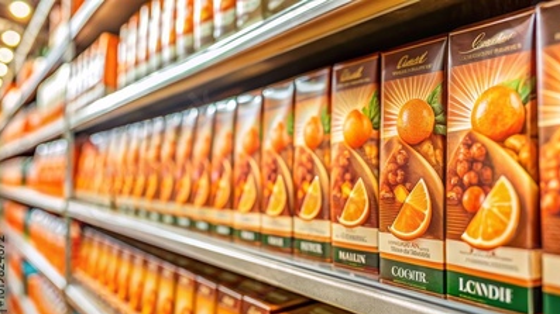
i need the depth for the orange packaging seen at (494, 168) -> 34.1 centimeters.
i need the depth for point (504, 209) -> 33.3 centimeters.
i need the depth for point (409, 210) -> 39.8 centimeters.
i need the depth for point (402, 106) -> 40.5 centimeters.
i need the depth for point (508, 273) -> 32.9 centimeters.
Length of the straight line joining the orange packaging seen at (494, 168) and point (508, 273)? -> 7.1 centimeters.
